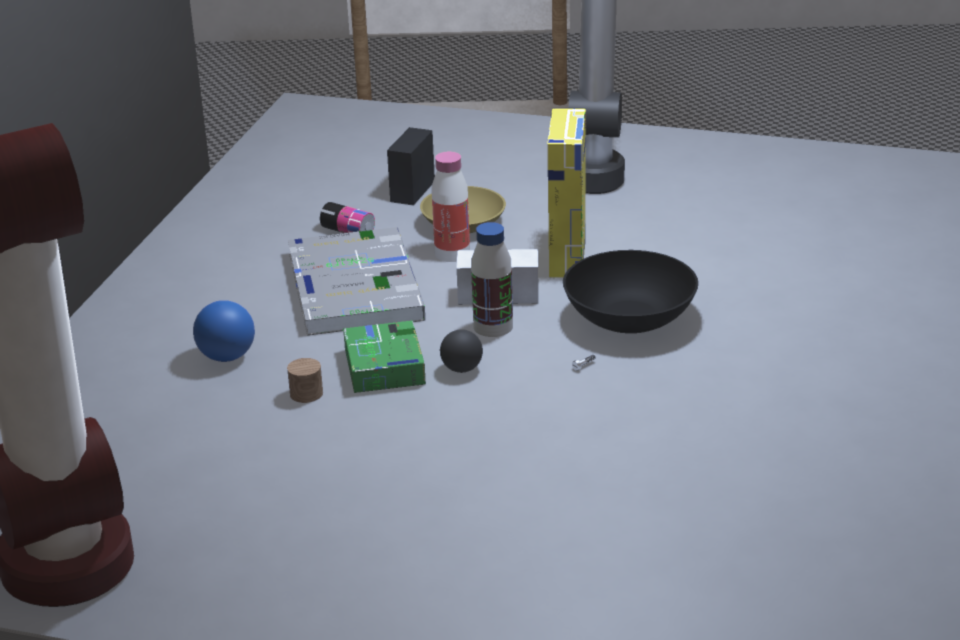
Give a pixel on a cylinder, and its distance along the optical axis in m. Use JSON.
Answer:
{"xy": [305, 380], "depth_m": 1.848}

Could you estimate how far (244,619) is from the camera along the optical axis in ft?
5.131

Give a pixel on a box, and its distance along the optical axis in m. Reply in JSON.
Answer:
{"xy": [384, 356], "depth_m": 1.884}

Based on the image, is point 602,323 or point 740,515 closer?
point 740,515

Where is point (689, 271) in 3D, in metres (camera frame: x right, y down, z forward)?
(0.234, -0.054, 1.988)

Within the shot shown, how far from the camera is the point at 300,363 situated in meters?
1.866

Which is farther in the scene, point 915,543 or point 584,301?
point 584,301

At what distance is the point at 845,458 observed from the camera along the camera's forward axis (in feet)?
5.725

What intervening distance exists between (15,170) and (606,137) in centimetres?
101.1

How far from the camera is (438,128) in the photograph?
2.450m

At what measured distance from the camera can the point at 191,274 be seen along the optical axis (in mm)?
2111

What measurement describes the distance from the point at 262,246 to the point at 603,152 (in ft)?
1.462

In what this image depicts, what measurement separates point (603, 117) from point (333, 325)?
0.469 meters

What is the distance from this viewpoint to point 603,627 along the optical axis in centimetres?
154.0

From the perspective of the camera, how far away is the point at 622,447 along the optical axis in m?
1.773

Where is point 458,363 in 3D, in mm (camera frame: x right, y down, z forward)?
(-23, 46, 1879)

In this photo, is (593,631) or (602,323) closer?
(593,631)

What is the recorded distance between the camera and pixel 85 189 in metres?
2.322

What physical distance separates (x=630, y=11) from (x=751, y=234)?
2.924m
